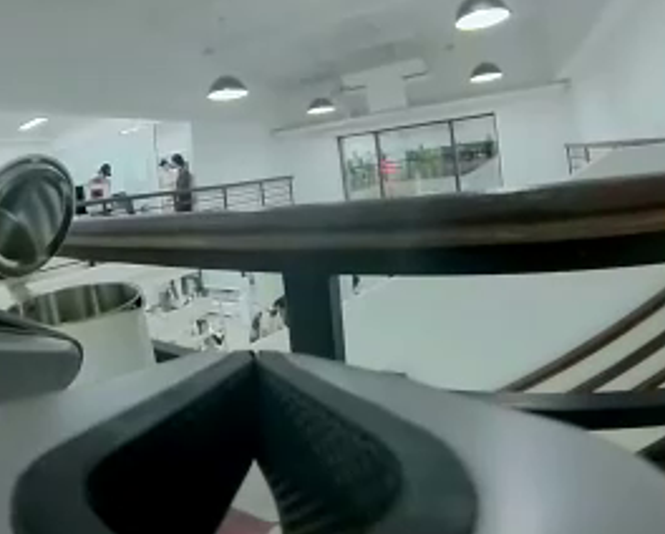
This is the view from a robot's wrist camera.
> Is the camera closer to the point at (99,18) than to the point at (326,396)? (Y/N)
N
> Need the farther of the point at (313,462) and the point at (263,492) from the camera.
The point at (263,492)
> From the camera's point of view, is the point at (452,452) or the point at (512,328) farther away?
The point at (512,328)
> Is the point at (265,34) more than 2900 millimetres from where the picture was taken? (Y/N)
Y
